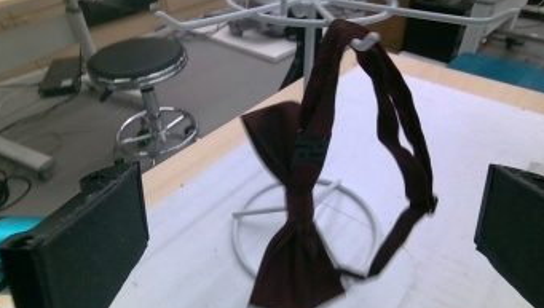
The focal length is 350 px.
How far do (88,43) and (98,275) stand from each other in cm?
189.2

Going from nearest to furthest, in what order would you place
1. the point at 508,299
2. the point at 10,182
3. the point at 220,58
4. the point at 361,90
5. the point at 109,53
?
the point at 508,299 < the point at 361,90 < the point at 109,53 < the point at 10,182 < the point at 220,58

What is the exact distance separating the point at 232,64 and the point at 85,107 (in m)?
0.851

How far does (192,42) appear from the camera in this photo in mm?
2429

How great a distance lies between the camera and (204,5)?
2.680 metres

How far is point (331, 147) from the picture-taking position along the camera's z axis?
42.2 cm

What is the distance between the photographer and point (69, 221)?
2.38 inches

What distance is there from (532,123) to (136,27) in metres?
2.564

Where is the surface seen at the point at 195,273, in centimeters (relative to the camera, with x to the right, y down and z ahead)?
(-6.5, 10.1, 29.2)

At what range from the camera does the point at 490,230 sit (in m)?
0.090

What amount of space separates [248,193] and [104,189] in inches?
11.48

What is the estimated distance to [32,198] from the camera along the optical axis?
50.91 inches

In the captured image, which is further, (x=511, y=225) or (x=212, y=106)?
(x=212, y=106)

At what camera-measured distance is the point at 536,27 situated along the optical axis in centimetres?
238.3

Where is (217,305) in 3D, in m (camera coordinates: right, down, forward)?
(-0.042, 0.119, 0.269)

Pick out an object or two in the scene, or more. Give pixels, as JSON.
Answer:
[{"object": "bow tie", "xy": [299, 230]}]

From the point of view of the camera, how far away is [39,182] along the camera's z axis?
4.457 ft

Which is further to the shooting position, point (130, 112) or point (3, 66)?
point (130, 112)
